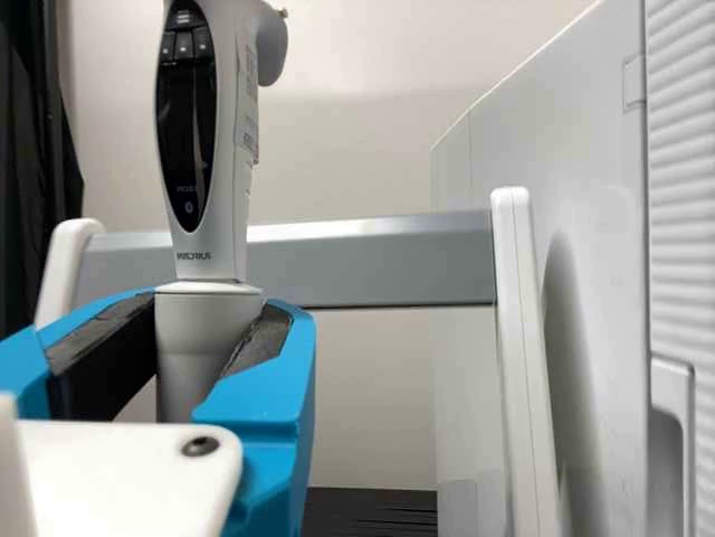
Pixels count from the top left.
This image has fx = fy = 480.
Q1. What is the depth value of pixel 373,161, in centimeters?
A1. 86 cm.

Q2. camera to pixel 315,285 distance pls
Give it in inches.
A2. 10 in.

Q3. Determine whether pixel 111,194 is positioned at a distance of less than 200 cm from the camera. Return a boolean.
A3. True

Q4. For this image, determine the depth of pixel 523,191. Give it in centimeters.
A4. 25 cm.

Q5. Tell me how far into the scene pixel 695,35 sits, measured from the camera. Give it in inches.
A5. 7 in.

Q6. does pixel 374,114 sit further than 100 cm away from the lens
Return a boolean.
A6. False

